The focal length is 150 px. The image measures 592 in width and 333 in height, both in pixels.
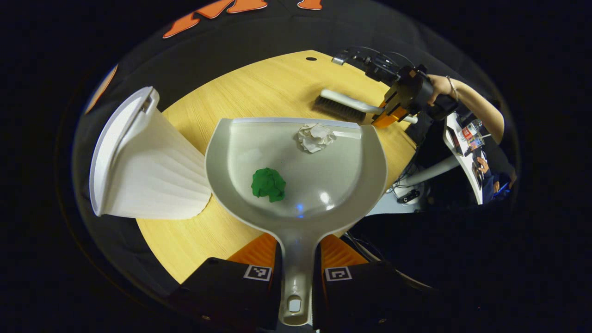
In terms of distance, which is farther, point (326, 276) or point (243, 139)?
point (243, 139)

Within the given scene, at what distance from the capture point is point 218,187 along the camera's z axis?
132 mm

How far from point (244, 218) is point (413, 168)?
1.653m

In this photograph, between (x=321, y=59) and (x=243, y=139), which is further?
(x=321, y=59)

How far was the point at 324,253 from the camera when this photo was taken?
88 millimetres

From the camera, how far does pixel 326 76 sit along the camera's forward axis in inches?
15.49

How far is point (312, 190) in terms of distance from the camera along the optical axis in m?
0.156

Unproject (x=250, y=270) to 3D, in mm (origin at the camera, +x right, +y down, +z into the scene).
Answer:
(-25, 64, 62)

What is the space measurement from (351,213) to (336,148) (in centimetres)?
8.8

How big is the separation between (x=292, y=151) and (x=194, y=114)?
0.342m

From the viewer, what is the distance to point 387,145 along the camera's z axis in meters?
0.300

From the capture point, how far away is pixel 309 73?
390 mm

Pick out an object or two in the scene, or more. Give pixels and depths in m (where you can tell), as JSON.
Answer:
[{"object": "wooden table", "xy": [259, 92], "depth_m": 0.344}, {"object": "grey dustpan", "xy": [351, 185], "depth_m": 0.156}, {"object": "white crumpled ball", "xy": [315, 137], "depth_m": 0.163}, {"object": "white ribbed garbage bin", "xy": [143, 171]}, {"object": "broom", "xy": [342, 105]}, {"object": "green paper ball", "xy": [268, 184], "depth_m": 0.151}]

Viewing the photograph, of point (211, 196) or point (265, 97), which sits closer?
point (211, 196)

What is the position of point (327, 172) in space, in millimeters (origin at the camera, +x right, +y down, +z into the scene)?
(36, 5, 162)

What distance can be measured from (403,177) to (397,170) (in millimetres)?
1203

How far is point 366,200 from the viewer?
129 millimetres

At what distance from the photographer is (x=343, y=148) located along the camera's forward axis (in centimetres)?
17.1
